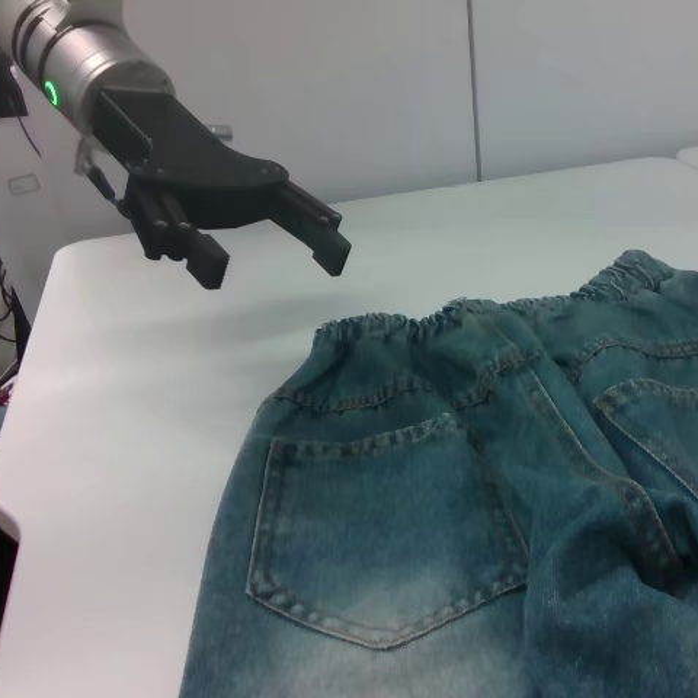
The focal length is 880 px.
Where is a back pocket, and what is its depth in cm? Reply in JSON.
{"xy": [387, 538], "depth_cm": 37.0}
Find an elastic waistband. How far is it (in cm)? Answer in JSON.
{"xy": [636, 272], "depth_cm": 54.4}
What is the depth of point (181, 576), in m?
0.369
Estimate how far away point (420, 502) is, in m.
0.388
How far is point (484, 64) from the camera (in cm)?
80.4
